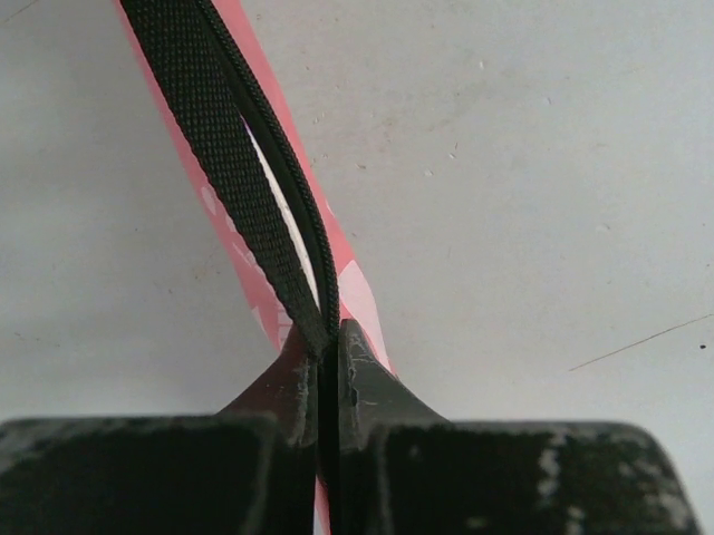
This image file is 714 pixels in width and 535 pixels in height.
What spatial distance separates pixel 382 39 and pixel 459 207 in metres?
0.087

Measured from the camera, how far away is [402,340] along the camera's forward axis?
0.267m

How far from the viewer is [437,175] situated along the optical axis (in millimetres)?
237

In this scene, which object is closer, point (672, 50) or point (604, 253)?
point (672, 50)

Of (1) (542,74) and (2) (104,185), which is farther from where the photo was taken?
(2) (104,185)

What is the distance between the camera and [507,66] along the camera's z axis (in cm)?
21.7

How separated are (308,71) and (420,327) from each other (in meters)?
0.144

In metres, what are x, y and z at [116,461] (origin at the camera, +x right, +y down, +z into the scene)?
(-0.016, 0.013, 0.031)

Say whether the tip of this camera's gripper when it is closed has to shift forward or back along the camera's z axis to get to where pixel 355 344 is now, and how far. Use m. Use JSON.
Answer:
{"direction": "back", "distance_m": 0.034}

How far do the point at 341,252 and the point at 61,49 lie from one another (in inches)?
7.33

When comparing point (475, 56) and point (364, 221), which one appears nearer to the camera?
point (475, 56)

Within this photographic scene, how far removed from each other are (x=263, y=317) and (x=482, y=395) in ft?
0.431

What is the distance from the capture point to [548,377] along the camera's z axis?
0.258 metres

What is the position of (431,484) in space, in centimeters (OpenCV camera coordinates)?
(0.5, 1.4, 3.1)

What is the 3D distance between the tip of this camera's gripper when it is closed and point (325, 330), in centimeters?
2.9

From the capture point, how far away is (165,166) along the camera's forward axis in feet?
0.855

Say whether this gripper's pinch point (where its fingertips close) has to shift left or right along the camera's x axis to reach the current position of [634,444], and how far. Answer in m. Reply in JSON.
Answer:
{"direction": "right", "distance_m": 0.027}

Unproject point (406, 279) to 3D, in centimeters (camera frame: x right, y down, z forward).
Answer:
(2.6, 0.6, 25.6)

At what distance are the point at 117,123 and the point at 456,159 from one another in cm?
18.3

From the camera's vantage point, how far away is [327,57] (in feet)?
0.750

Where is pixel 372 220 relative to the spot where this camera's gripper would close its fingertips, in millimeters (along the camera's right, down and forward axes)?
(15, -43, 100)

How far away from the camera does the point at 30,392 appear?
0.333m

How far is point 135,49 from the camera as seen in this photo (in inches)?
9.60

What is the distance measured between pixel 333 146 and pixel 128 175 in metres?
0.120

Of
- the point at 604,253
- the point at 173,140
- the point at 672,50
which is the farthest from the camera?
the point at 173,140

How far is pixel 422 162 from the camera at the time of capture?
236mm

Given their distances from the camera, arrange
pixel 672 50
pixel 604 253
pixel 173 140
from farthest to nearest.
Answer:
pixel 173 140
pixel 604 253
pixel 672 50
